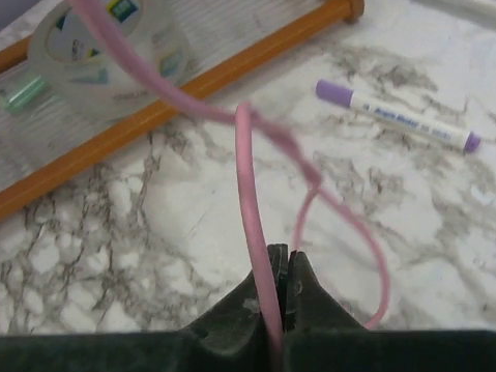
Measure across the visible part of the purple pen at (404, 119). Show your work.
Actual size ≈ 12.2 cm
Edge pixels: (316, 89), (477, 145)
Size in pixels = √((477 − 316)² + (145 − 89)²) = 170 px
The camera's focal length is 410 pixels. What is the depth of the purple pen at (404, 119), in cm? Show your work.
Depth = focal length × actual size ÷ size in pixels = 410 × 12.2 ÷ 170 = 29.4 cm
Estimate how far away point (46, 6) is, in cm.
44.5
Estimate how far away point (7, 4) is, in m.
0.445
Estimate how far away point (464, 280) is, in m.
0.230
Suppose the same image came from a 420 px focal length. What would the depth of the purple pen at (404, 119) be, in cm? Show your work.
Depth = focal length × actual size ÷ size in pixels = 420 × 12.2 ÷ 170 = 30.1 cm
